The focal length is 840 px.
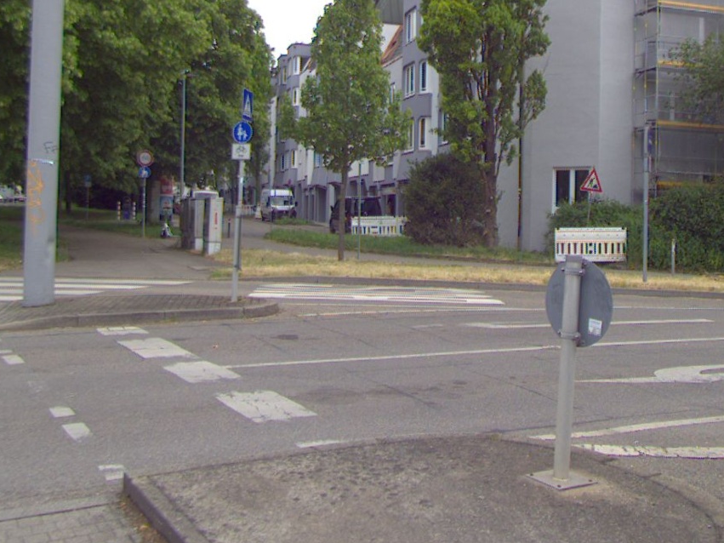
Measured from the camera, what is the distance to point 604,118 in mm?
29179

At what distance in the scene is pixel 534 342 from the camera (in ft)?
27.5

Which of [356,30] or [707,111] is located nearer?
[356,30]

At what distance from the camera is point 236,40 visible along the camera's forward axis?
116 ft

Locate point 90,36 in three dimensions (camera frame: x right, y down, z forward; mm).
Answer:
(-5818, -4866, 17914)

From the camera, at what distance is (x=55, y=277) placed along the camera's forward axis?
12.7 meters

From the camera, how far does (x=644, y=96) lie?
29.6 metres

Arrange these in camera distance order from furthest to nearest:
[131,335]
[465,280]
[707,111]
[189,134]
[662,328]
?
1. [189,134]
2. [707,111]
3. [465,280]
4. [662,328]
5. [131,335]

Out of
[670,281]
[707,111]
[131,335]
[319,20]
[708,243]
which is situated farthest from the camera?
[707,111]

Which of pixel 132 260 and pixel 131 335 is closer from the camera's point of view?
pixel 131 335

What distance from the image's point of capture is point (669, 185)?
973 inches

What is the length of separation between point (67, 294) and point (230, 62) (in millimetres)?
27551

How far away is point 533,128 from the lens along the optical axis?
30.2 metres

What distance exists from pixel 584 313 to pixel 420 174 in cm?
2385

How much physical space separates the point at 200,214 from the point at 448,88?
28.5ft

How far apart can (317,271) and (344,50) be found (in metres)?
6.69

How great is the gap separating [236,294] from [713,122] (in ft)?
76.7

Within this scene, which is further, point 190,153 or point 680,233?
point 190,153

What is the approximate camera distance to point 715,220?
23.6 meters

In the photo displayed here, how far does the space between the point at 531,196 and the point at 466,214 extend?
4.03 meters

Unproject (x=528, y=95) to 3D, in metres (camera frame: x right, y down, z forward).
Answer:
(5.12, -5.14, 25.08)

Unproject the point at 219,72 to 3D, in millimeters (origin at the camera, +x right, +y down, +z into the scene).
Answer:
(-6246, -8431, 36749)

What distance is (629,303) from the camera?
39.5 feet
